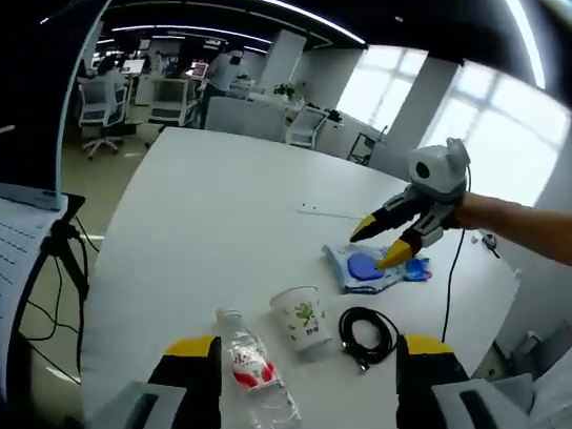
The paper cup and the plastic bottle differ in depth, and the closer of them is the plastic bottle.
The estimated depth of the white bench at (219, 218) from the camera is 44.2 centimetres.
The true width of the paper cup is 5.6 centimetres.
